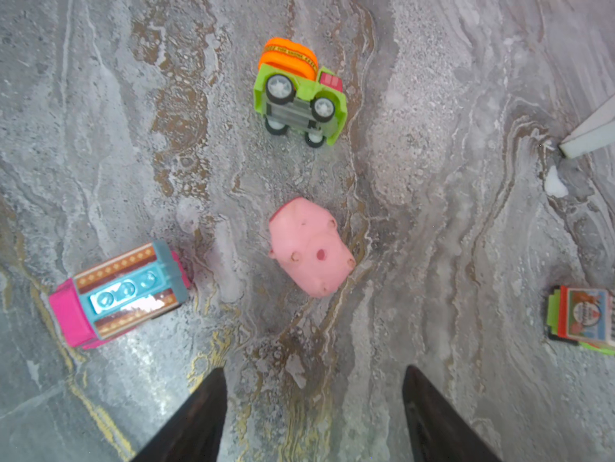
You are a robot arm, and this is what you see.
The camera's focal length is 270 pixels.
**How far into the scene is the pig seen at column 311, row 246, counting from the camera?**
11.6 centimetres

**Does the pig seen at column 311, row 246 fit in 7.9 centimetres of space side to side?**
Yes

